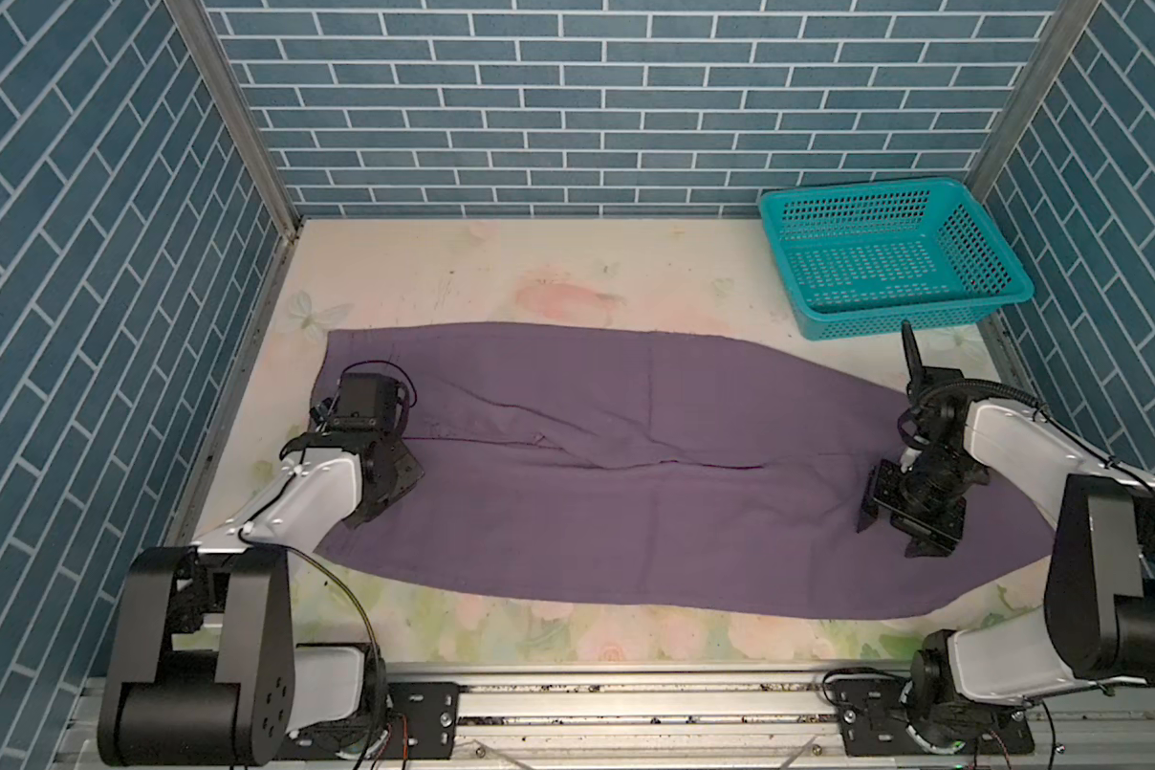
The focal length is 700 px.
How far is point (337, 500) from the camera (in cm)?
59.8
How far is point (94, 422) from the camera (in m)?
0.788
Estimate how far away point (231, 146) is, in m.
1.105
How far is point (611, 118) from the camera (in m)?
1.104
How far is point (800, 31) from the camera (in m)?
0.997
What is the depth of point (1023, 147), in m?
1.104
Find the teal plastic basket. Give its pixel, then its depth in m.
(849, 258), 1.190 m
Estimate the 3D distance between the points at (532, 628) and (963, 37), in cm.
97.5
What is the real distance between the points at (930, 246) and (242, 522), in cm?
109.6
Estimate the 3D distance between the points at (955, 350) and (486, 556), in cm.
75.9
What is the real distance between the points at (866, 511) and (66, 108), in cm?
98.5
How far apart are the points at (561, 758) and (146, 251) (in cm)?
76.5
